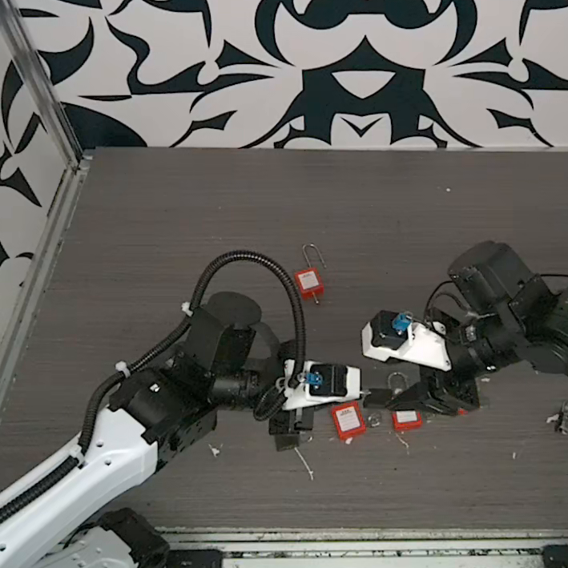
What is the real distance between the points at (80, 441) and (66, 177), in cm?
87.8
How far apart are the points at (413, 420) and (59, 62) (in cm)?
87.5
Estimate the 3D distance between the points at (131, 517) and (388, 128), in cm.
84.1
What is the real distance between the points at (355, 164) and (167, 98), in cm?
39.5
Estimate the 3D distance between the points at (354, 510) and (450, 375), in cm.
30.4
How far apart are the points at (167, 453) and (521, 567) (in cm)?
49.5
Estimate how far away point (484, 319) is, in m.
0.626
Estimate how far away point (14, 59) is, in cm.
108.1
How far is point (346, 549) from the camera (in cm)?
78.5
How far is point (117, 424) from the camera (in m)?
0.541
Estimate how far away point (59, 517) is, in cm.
47.7
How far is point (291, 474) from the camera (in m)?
0.844
